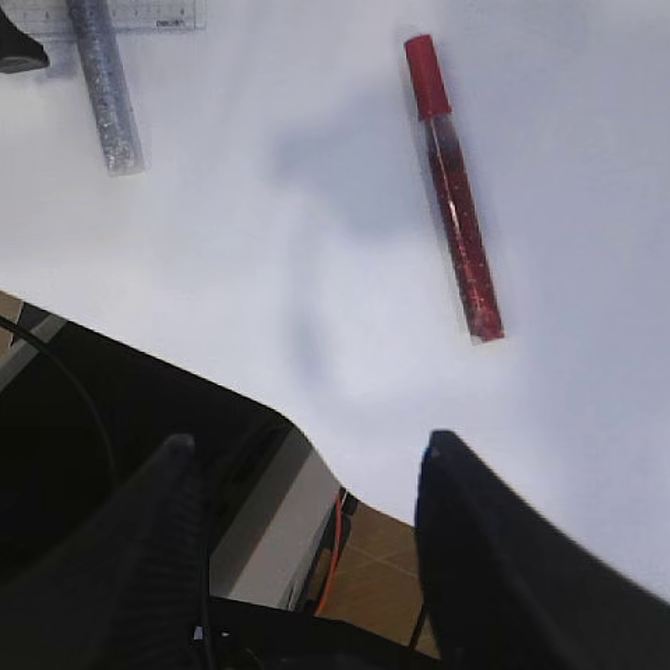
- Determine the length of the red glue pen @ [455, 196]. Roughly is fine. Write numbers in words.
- Thirteen centimetres.
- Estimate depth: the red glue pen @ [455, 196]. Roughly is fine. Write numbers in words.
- Twenty-nine centimetres.
